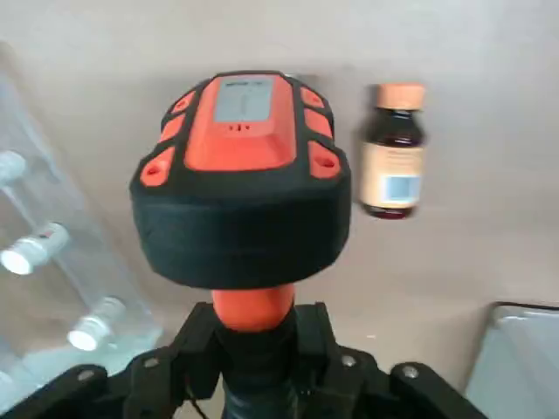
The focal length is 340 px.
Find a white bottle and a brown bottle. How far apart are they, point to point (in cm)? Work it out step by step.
White bottle: pixel (31, 252), depth ≈ 33.3 cm
Brown bottle: pixel (393, 147), depth ≈ 24.1 cm
Gap across the image ≈ 33.9 cm
Depth gap = 33.3 − 24.1 = 9.2 cm
Distance = √(gap across the image² + depth gap²) = √(33.9² + 9.2²) = 35.1 cm
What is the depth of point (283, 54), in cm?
25.9
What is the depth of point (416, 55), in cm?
24.6
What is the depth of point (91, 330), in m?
0.37
